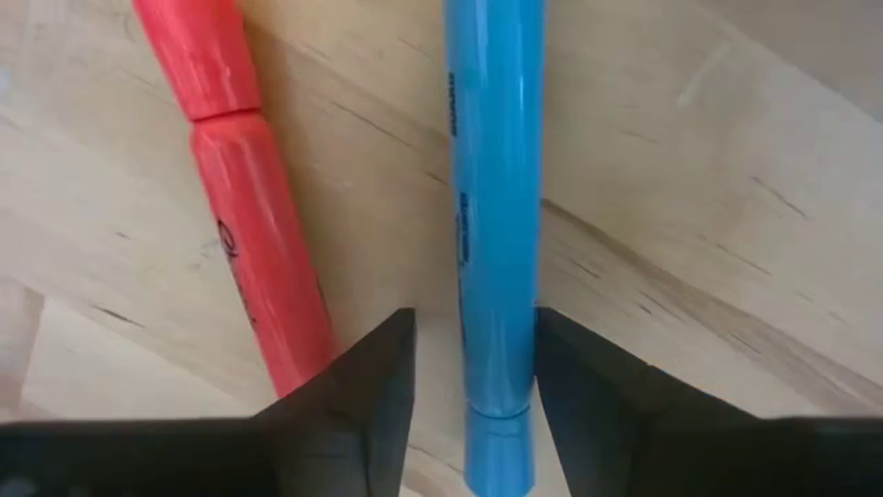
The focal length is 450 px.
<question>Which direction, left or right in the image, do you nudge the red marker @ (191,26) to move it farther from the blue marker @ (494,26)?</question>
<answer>Left</answer>
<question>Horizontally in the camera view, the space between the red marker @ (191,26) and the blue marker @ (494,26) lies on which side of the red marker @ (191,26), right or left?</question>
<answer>Right</answer>
